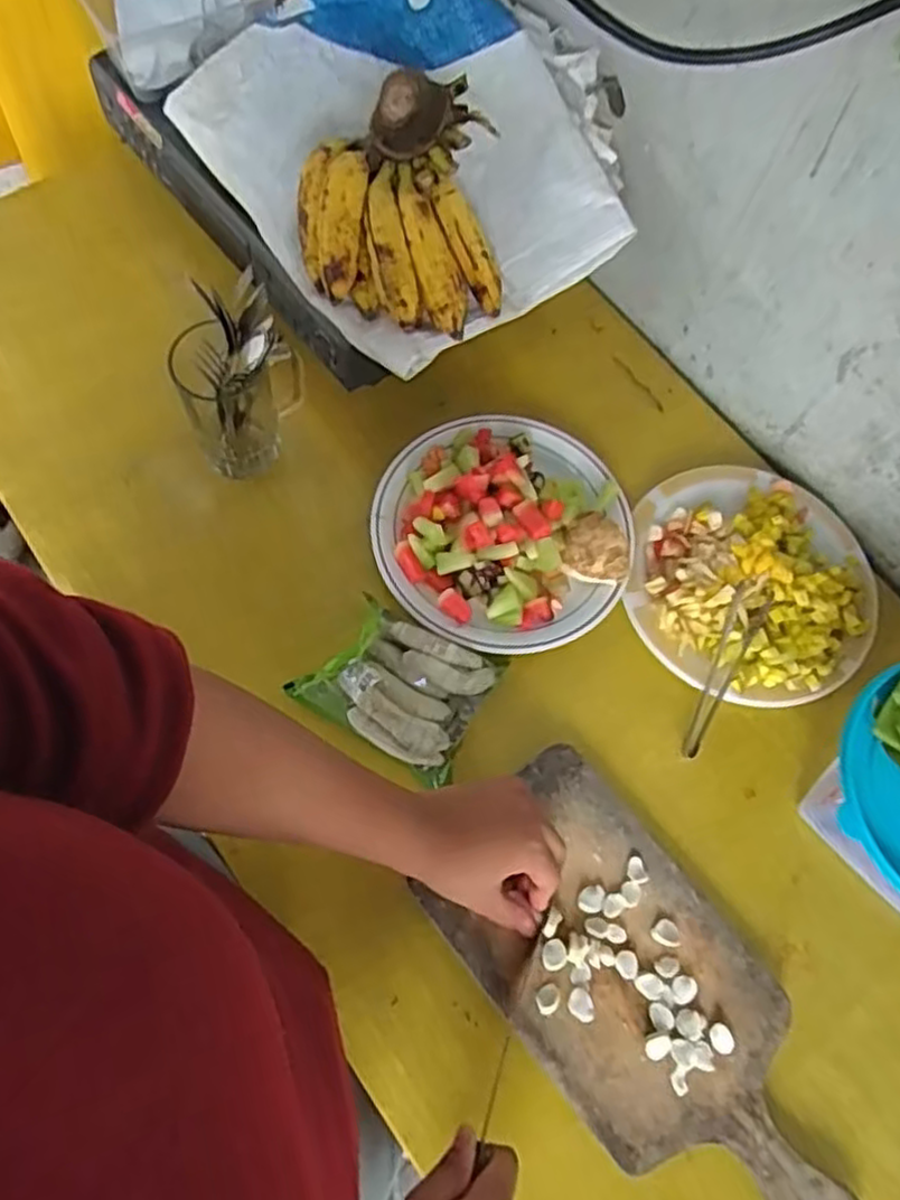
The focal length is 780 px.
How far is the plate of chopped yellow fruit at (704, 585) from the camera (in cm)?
67.0
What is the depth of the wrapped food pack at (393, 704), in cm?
61.8
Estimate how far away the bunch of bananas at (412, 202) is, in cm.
62.3
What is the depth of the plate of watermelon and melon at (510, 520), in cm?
67.3
